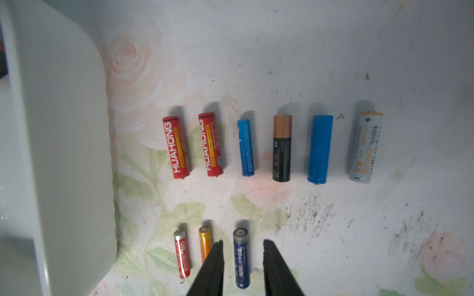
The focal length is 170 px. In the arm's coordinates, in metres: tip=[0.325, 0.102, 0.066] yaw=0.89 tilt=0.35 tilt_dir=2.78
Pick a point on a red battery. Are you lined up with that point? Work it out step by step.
Red battery: pixel (209, 138)
Spot straight below the gripper: (245, 203)
Error right in the image ~ -0.027 m
Error up in the image ~ 0.055 m
Image right, in the arm's axes = (cos(yaw), sin(yaw)) = (cos(0.89), sin(0.89)) = (0.629, 0.777)
Image up, in the arm's axes = (-sin(yaw), cos(yaw)) = (-0.777, 0.629)
Move = error right * image right + error up * image up = -0.027 * (0.629, 0.777) + 0.055 * (-0.777, 0.629) = (-0.060, 0.014) m
Goal = tip + move = (0.325, 0.102) + (-0.060, 0.014) = (0.265, 0.116) m
Length of the move = sqrt((-0.060)**2 + 0.014**2) = 0.062 m
Lined up (within 0.02 m)? 0.062 >= 0.02, so no
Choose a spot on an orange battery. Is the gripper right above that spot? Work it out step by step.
Orange battery: pixel (205, 230)
Spot straight below the gripper: (245, 203)
Error right in the image ~ -0.035 m
Error up in the image ~ -0.022 m
Image right, in the arm's axes = (cos(yaw), sin(yaw)) = (cos(0.89), sin(0.89)) = (0.629, 0.777)
Image up, in the arm's axes = (-sin(yaw), cos(yaw)) = (-0.777, 0.629)
Move = error right * image right + error up * image up = -0.035 * (0.629, 0.777) + (-0.022) * (-0.777, 0.629) = (-0.005, -0.041) m
Goal = tip + move = (0.325, 0.102) + (-0.005, -0.041) = (0.320, 0.061) m
Length of the move = sqrt((-0.005)**2 + (-0.041)**2) = 0.041 m
Lined up (within 0.02 m)? 0.041 >= 0.02, so no
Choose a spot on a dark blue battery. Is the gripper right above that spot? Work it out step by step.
Dark blue battery: pixel (321, 120)
Spot straight below the gripper: (245, 203)
Error right in the image ~ 0.056 m
Error up in the image ~ 0.069 m
Image right, in the arm's axes = (cos(yaw), sin(yaw)) = (cos(0.89), sin(0.89)) = (0.629, 0.777)
Image up, in the arm's axes = (-sin(yaw), cos(yaw)) = (-0.777, 0.629)
Move = error right * image right + error up * image up = 0.056 * (0.629, 0.777) + 0.069 * (-0.777, 0.629) = (-0.018, 0.087) m
Goal = tip + move = (0.325, 0.102) + (-0.018, 0.087) = (0.307, 0.189) m
Length of the move = sqrt((-0.018)**2 + 0.087**2) = 0.089 m
Lined up (within 0.02 m)? 0.089 >= 0.02, so no
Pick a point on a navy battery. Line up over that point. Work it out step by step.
Navy battery: pixel (241, 234)
Spot straight below the gripper: (245, 203)
Error right in the image ~ -0.003 m
Error up in the image ~ -0.024 m
Image right, in the arm's axes = (cos(yaw), sin(yaw)) = (cos(0.89), sin(0.89)) = (0.629, 0.777)
Image up, in the arm's axes = (-sin(yaw), cos(yaw)) = (-0.777, 0.629)
Move = error right * image right + error up * image up = -0.003 * (0.629, 0.777) + (-0.024) * (-0.777, 0.629) = (0.017, -0.017) m
Goal = tip + move = (0.325, 0.102) + (0.017, -0.017) = (0.342, 0.085) m
Length of the move = sqrt(0.017**2 + (-0.017)**2) = 0.024 m
Lined up before moving (within 0.02 m)? 0.024 >= 0.02, so no
